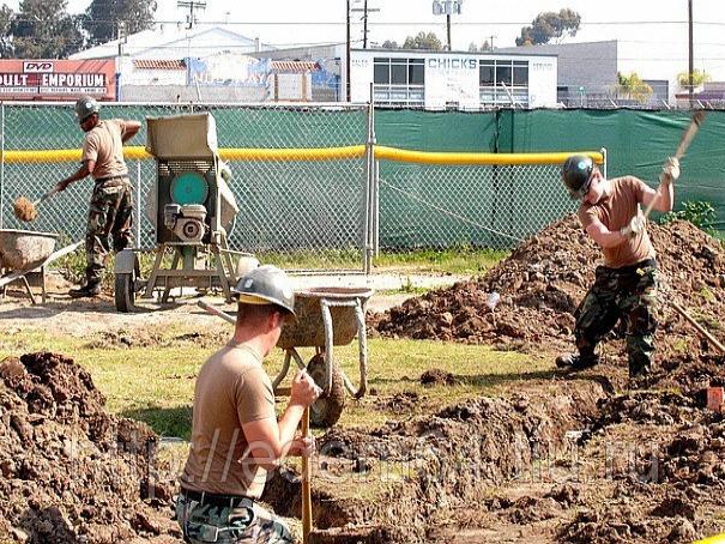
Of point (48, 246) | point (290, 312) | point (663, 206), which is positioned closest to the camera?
point (290, 312)

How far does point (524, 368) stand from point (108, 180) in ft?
18.2

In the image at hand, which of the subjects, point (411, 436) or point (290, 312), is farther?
point (411, 436)

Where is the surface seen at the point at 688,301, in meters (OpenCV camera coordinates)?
(3.48, 0.31, 15.38)

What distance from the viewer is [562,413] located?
10.2 meters

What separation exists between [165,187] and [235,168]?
4.60 meters

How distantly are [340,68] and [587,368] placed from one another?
65.4 meters

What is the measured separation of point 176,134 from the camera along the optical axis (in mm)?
14629

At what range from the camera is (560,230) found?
52.8 feet

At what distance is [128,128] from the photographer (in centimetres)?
1601

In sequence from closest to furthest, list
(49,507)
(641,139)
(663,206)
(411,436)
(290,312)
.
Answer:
(290,312)
(49,507)
(411,436)
(663,206)
(641,139)

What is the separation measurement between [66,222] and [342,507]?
39.1ft

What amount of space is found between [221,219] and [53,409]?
22.9 feet

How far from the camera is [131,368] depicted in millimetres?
12082

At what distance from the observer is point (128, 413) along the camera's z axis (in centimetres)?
1000

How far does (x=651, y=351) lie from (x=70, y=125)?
32.9 feet

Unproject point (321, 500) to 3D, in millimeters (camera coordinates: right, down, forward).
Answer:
(-220, 1230, 7766)

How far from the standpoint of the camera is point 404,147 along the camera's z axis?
21.2 meters

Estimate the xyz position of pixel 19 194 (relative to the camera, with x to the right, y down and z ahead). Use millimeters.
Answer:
(-4373, -986, 18400)

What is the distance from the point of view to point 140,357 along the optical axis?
41.7 ft

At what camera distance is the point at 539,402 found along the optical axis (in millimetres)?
10161

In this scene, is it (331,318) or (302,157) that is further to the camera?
(302,157)

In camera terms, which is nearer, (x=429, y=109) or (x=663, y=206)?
(x=663, y=206)
